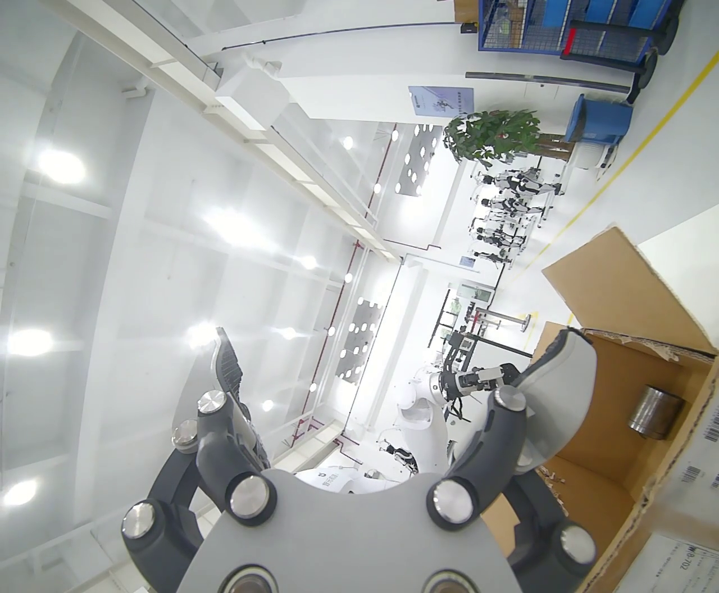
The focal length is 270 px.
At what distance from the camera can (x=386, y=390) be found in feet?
20.00

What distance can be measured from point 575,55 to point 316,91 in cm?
237.5

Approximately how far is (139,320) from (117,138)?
6.117 ft

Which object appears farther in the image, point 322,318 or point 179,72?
point 322,318

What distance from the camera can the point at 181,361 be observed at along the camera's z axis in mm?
3418

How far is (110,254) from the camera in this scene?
259.9cm

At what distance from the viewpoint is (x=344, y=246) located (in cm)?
573.6

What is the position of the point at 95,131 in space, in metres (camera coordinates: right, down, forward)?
(-2.424, -1.611, 2.356)

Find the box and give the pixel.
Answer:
[595,448]

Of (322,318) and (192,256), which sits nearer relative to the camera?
(192,256)

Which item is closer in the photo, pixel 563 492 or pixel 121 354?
pixel 563 492

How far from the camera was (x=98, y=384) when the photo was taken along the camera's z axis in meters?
2.72

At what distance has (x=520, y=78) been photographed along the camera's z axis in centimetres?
208.9

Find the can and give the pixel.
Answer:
(655, 410)

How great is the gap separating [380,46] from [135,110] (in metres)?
2.52

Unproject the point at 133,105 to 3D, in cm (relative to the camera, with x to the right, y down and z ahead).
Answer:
(-225.7, -202.2, 259.4)

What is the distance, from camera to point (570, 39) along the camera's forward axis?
1.84m

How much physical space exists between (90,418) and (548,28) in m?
5.42

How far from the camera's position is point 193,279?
3.35 metres
